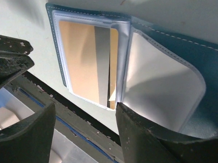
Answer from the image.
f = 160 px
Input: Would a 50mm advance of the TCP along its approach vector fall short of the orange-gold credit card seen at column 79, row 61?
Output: No.
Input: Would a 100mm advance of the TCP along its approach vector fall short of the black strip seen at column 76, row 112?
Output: No.
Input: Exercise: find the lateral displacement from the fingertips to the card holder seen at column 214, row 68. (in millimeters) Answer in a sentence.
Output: The left/right displacement of the card holder seen at column 214, row 68 relative to the tool tip is 80mm to the right.
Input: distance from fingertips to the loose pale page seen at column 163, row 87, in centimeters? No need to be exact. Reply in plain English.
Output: Straight-line range from the fingertips to the loose pale page seen at column 163, row 87: 7cm.
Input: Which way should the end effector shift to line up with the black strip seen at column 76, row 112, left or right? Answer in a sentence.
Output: The black strip seen at column 76, row 112 lies to the gripper's left.
